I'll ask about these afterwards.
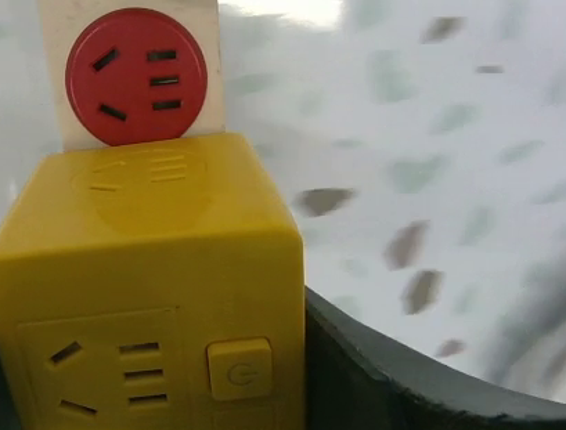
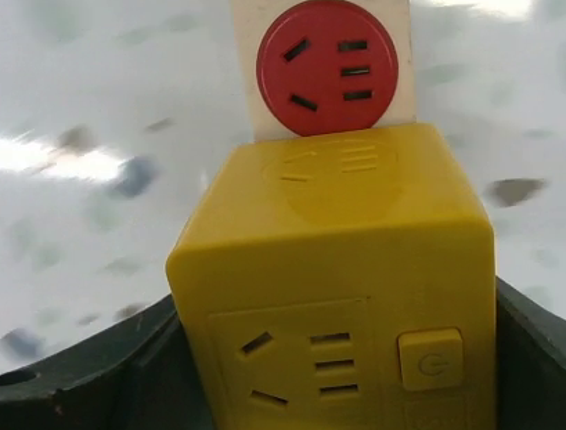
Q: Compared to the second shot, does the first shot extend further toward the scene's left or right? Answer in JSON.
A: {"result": "right"}
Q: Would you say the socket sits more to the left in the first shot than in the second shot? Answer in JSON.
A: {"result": "yes"}
